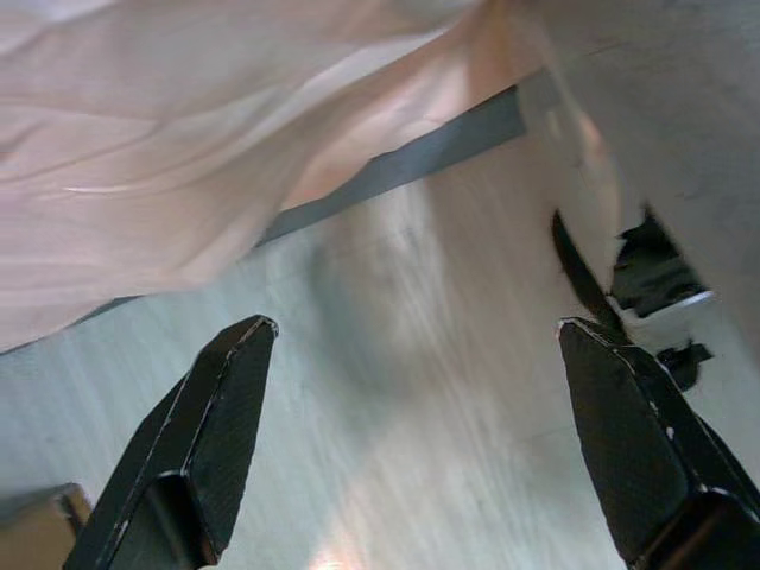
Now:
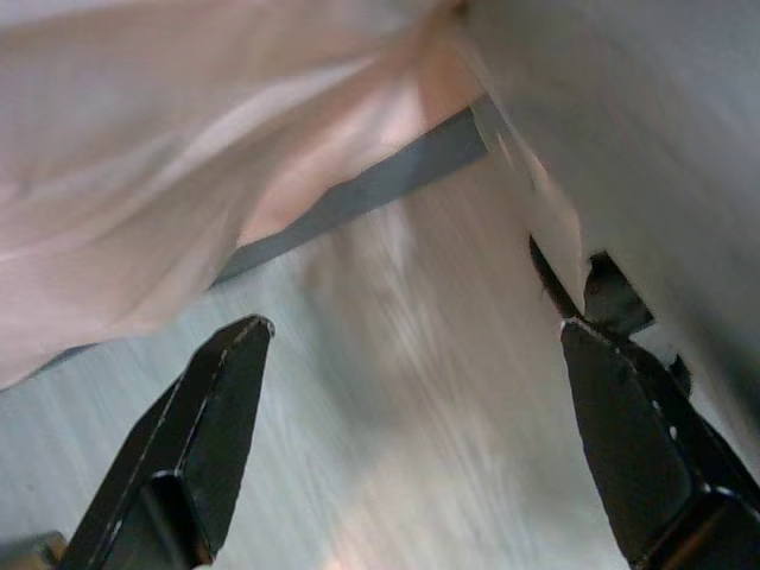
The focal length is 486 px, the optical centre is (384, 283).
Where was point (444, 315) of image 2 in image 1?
[462, 293]
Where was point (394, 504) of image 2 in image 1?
[403, 473]
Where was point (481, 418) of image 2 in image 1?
[492, 395]
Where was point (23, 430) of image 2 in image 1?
[44, 385]
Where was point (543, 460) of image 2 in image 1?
[549, 437]
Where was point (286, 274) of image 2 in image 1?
[310, 246]
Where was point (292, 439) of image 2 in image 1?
[307, 407]
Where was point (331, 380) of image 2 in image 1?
[348, 351]
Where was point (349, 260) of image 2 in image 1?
[372, 235]
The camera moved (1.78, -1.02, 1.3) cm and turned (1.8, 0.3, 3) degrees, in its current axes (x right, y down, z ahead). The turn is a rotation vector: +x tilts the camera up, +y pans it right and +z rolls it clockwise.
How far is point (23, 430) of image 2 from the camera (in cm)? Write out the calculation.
Same point in image 1: (44, 385)
Lens distortion: small
Corrected for the turn = (44, 385) rotated by (-1.8, -0.3, -3) degrees = (44, 419)
Disparity in x = 44 - 23 = 21 px
Pixels from centre = 44 - 384 = -340 px
Depth = (focal length * move right - pixels from centre * move ahead) / disparity = (486 * 1.78 - (-340) * 1.3) / 21 = (865.08 - (-442)) / 21 = 1307.08 / 21 = 62.2 cm
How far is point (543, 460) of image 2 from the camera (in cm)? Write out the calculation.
Same point in image 1: (549, 437)
Lens distortion: small
Corrected for the turn = (549, 437) rotated by (-1.8, -0.3, -3) degrees = (556, 445)
Disparity in y = 445 - 460 = -15 px
Pixels from centre = 445 - 283 = 162 px
Depth = (focal length * move down - pixels from centre * move ahead) / disparity = (486 * (-1.02) - 162 * 1.3) / (-15) = (-495.72 - 210.6) / (-15) = -706.32 / (-15) = 47.1 cm
